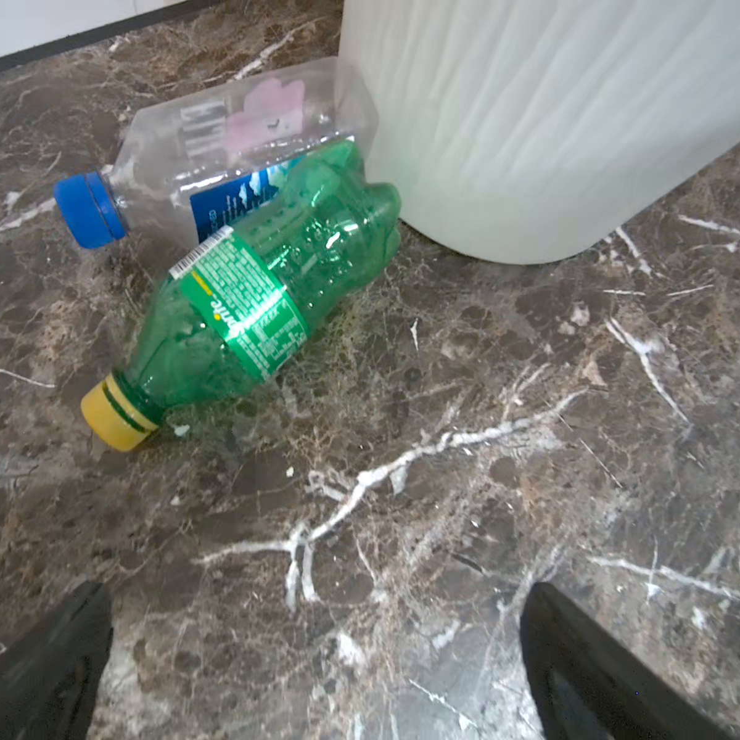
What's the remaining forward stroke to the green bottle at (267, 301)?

Approximately 10.0 cm.

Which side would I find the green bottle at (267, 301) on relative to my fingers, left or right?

Left.

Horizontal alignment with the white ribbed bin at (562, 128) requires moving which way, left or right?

Right.

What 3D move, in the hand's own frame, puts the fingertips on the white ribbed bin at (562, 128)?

Right: 10.3 cm, up: 9.4 cm, forward: 13.0 cm.

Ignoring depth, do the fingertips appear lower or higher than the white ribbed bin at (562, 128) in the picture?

Lower.

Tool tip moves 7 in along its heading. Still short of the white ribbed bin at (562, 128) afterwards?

No.

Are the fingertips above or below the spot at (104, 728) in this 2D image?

Above.

